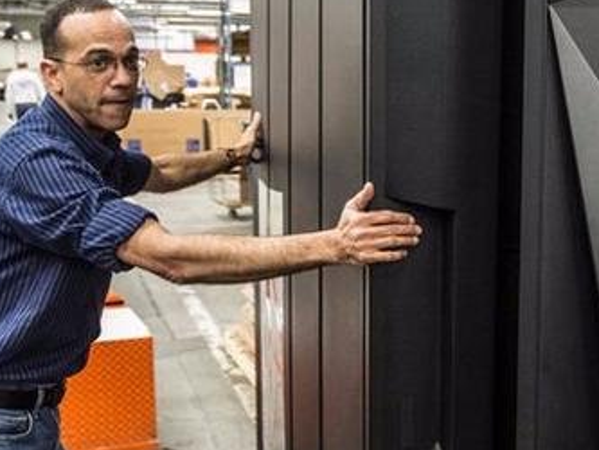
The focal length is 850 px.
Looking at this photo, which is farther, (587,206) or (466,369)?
(466,369)

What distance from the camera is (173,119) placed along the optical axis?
11016 millimetres

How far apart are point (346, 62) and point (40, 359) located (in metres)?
1.26

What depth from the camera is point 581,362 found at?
1300 mm

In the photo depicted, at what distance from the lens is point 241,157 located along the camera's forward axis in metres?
2.55

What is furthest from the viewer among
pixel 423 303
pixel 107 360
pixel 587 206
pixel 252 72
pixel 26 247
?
pixel 107 360

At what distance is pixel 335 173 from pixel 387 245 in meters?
0.29

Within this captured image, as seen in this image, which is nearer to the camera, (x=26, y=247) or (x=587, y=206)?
(x=587, y=206)

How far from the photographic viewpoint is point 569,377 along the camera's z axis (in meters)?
1.30

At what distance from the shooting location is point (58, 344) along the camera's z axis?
232 cm

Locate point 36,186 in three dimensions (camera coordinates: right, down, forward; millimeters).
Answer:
(-570, -90, 2010)

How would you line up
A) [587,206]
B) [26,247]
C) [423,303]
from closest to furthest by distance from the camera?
[587,206], [423,303], [26,247]

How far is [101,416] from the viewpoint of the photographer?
13.4 feet

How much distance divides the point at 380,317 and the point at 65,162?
92cm

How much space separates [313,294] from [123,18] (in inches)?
35.1

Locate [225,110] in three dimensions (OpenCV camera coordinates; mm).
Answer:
(-921, -1477, 11155)

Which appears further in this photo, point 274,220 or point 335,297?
point 274,220

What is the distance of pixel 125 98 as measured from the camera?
2272 mm

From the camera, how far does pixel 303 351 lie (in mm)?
2032

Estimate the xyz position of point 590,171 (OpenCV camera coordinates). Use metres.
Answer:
(0.43, -0.08, 1.21)

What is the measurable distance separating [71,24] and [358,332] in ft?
3.84

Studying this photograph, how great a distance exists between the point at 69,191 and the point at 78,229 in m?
0.09

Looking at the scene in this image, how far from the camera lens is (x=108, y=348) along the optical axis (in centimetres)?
402
